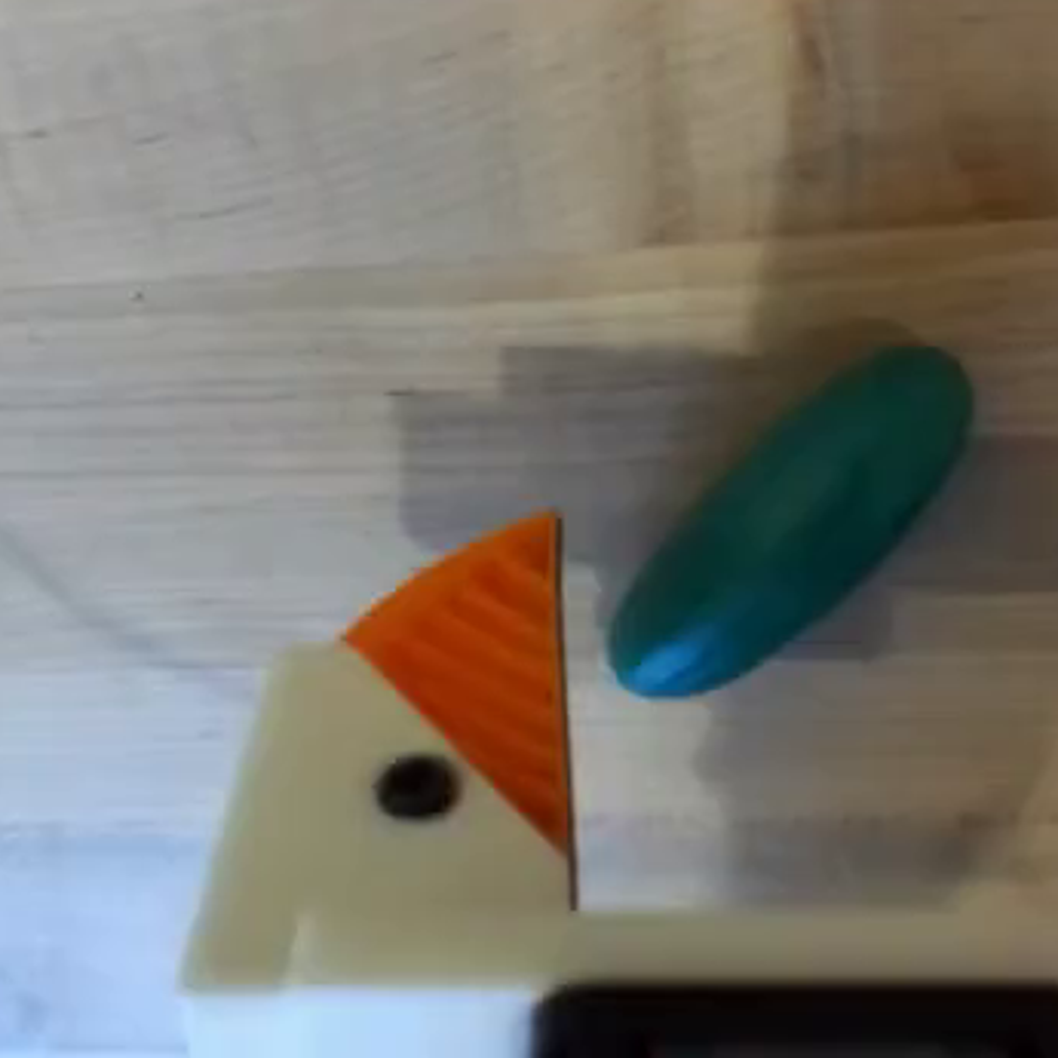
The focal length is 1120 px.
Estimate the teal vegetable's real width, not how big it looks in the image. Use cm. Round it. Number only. 3
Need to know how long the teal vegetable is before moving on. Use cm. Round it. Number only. 9
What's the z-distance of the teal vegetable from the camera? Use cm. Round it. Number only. 20
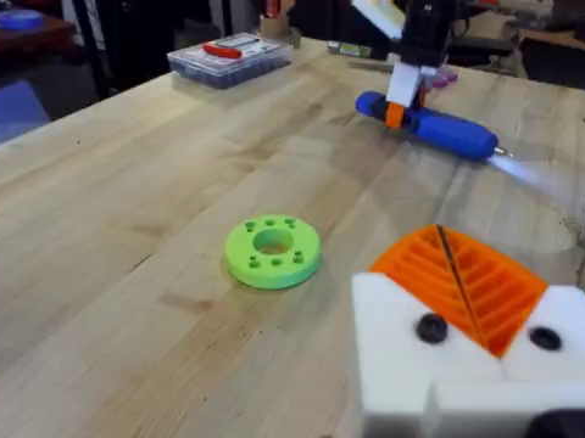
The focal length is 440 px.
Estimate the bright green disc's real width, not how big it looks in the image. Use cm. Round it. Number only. 9
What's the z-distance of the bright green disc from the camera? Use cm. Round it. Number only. 43
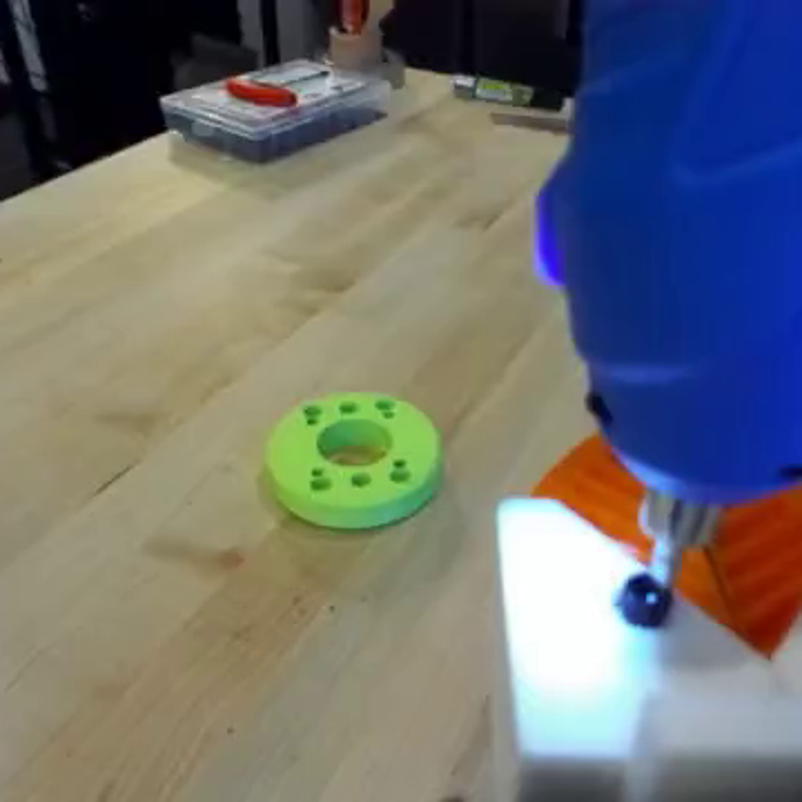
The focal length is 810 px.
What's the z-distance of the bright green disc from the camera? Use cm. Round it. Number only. 43
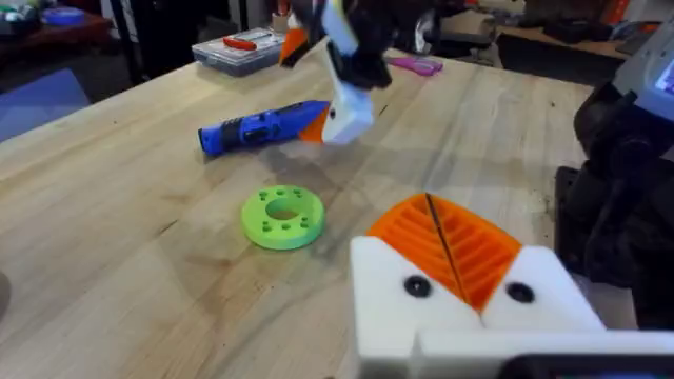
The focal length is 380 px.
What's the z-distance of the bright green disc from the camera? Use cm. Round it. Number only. 44
